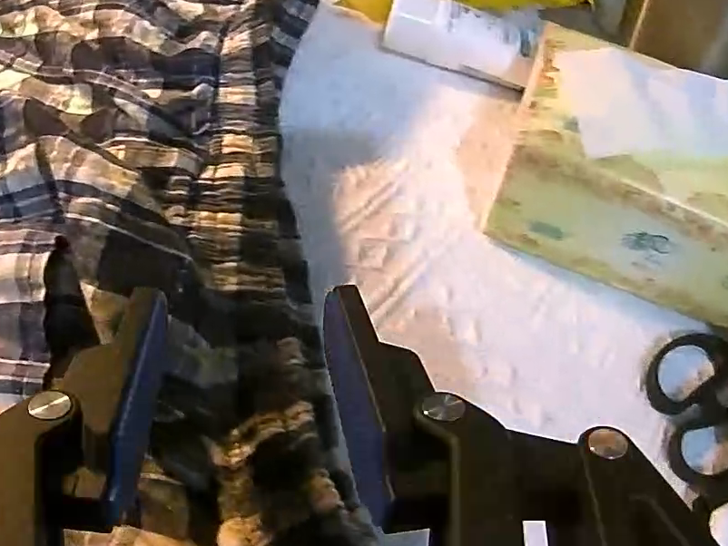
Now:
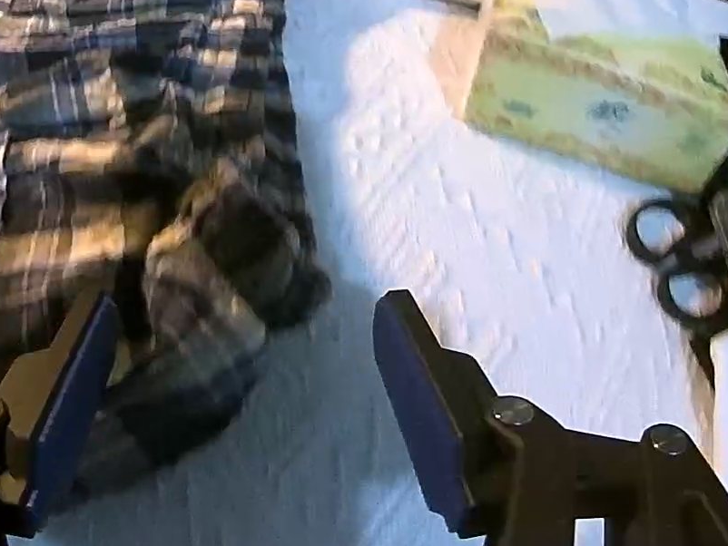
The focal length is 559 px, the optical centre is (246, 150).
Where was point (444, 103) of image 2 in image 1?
[467, 209]
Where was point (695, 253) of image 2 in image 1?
[720, 398]
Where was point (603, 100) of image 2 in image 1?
[641, 229]
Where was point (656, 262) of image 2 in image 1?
[674, 412]
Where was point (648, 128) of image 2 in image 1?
[690, 261]
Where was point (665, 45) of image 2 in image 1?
[720, 166]
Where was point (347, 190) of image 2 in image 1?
hidden
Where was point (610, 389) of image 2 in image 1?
out of view
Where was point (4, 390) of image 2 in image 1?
on the gripper
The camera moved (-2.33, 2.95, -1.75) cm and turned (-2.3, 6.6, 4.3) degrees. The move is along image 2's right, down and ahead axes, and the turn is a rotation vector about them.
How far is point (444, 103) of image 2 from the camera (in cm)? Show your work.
Same point in image 1: (467, 209)
Lens distortion: too large to triangulate
Estimated depth ~ 23.3 cm
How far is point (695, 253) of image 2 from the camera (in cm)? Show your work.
Same point in image 1: (720, 398)
Lens distortion: too large to triangulate
Estimated depth ~ 17.0 cm
